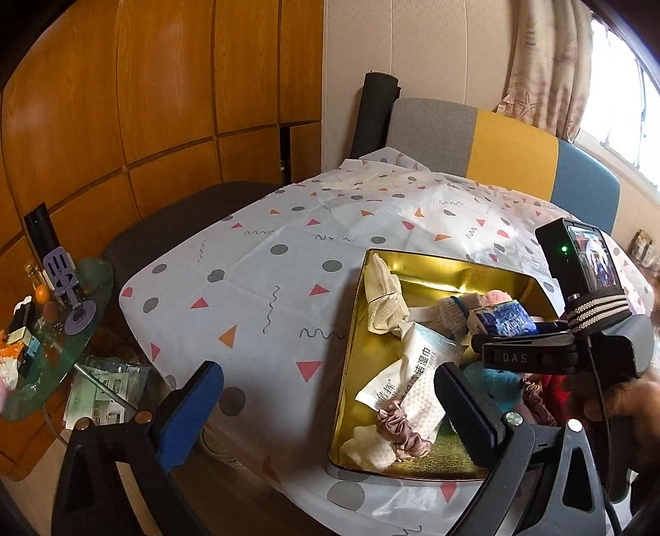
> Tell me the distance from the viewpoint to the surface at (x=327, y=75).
1.113 metres
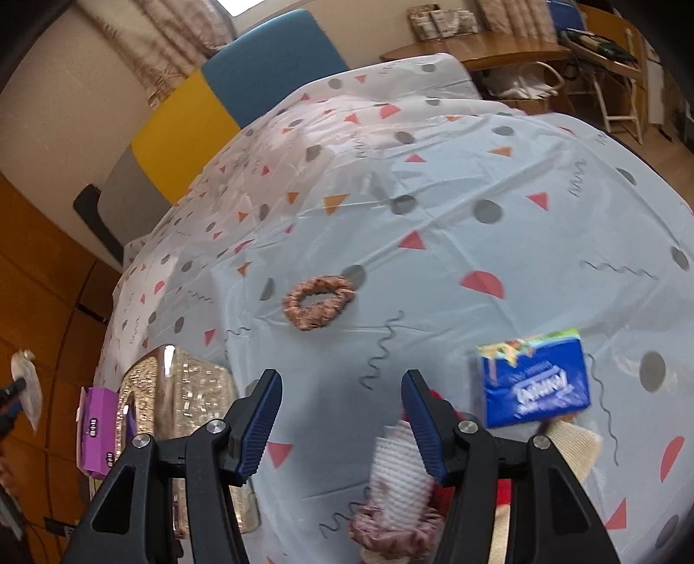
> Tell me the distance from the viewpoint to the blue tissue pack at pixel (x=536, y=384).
0.122 metres
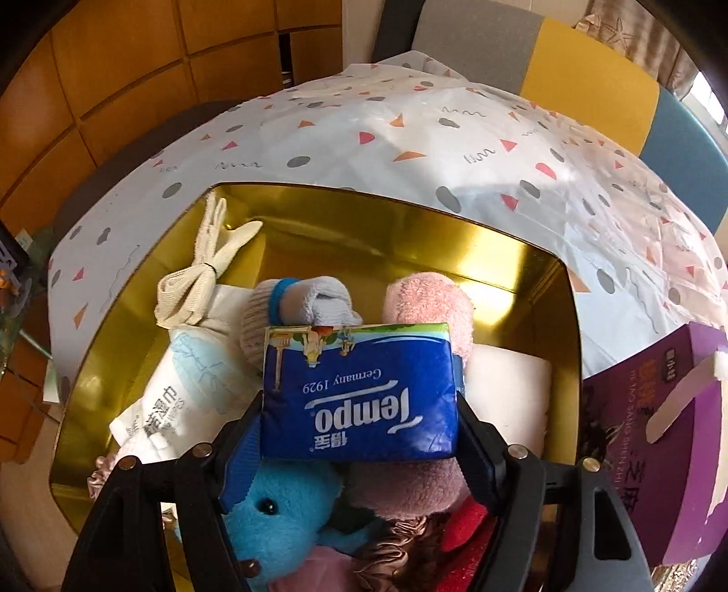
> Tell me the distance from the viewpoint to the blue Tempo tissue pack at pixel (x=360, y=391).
0.096 metres
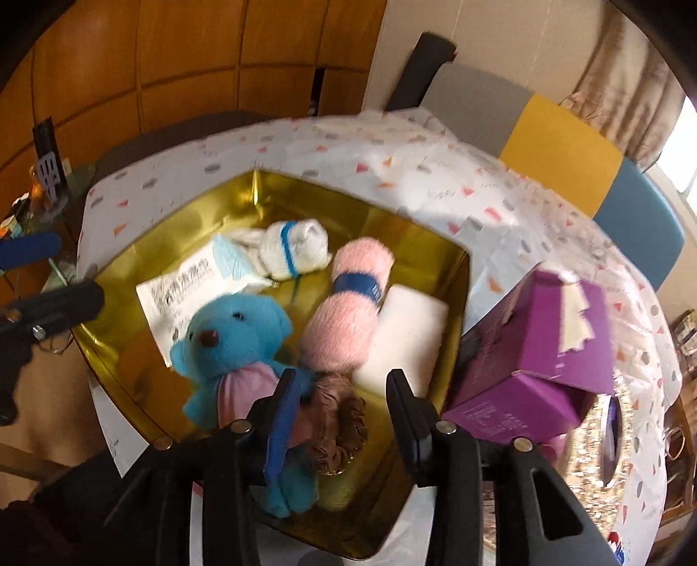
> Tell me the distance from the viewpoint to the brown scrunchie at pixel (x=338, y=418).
0.161 metres
